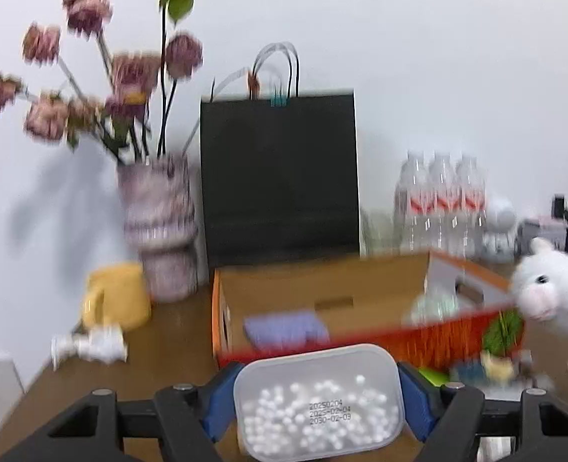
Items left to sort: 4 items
1. What distance is the spot at (20, 376) from the camera at?
728 mm
2. how far the black paper bag at (281, 178) from the spot at (498, 334)
401 mm
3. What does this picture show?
A gripper holds a clear container of cotton swabs in front of a table with an open cardboard box, a black paper bag, a vase of flowers, a yellow mug and water bottles.
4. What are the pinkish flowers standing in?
A marbled vase
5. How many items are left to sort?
4 items
6. Guess how far the yellow mug at (118, 295) is from the lens.
502 mm
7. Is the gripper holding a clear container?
Yes, the gripper is holding a clear container.
